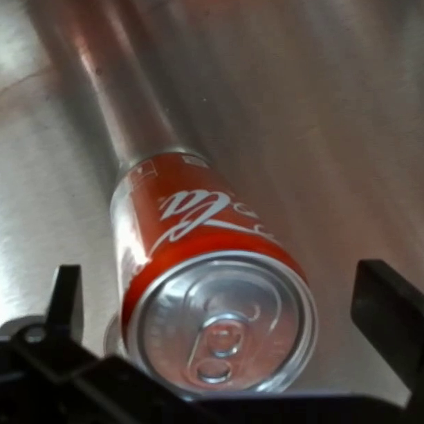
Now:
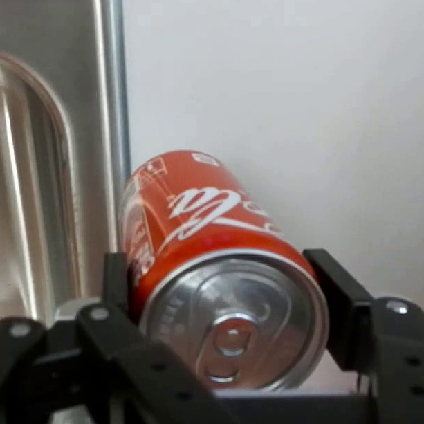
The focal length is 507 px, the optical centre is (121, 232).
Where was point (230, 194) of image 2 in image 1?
moved
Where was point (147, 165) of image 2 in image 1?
moved
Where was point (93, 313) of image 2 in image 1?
on the gripper
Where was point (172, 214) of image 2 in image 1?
moved
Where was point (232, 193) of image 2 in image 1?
moved
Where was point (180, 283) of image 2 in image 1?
moved
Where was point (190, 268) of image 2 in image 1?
moved
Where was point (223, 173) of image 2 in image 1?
moved
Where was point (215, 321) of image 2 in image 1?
moved
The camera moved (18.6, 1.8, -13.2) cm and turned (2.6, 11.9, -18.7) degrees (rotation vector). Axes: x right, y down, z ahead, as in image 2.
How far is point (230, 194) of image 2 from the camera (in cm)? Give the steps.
Same point in image 1: it moved, so can't triangulate
Depth by eye ≈ 16.6 cm
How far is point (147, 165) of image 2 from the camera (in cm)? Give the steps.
Same point in image 1: it moved, so can't triangulate
Depth by eye ≈ 20.9 cm
